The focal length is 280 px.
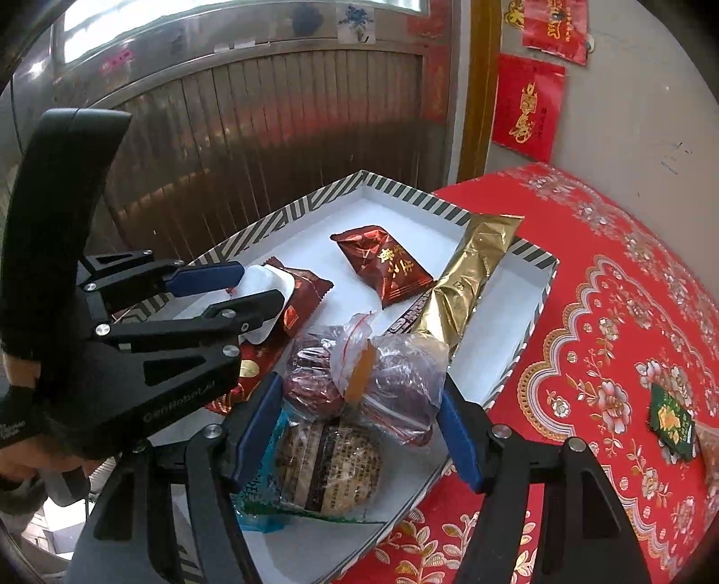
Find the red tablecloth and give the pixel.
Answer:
(607, 315)

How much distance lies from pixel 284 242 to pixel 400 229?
11.4cm

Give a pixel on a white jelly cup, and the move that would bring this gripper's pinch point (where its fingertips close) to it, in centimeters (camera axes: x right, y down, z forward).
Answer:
(265, 281), offset (-5.9, -5.0, 4.0)

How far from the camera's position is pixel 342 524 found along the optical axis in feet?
0.361

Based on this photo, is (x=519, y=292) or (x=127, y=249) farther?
(x=127, y=249)

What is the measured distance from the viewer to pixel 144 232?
1.035ft

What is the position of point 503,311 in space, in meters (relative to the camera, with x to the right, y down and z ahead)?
(0.115, 0.006, 0.196)

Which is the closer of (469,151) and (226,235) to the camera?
(226,235)

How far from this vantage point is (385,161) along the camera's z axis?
20.46 inches

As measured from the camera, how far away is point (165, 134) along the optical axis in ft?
0.829

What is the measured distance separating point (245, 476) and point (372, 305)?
0.156 m

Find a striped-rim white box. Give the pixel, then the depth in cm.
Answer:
(292,211), 24.7 cm

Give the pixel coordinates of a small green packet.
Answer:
[672, 422]

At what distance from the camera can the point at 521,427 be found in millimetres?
140

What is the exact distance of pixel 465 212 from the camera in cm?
22.6

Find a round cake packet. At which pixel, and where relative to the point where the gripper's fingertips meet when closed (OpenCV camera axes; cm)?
(324,467), offset (-1.5, 3.5, -2.4)

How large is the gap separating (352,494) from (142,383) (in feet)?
0.319

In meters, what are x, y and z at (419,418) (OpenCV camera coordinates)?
(0.024, 0.044, 0.098)

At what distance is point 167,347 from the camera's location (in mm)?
95

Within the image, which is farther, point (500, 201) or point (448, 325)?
point (500, 201)

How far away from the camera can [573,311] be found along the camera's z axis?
19.7 centimetres

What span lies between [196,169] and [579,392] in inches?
19.82
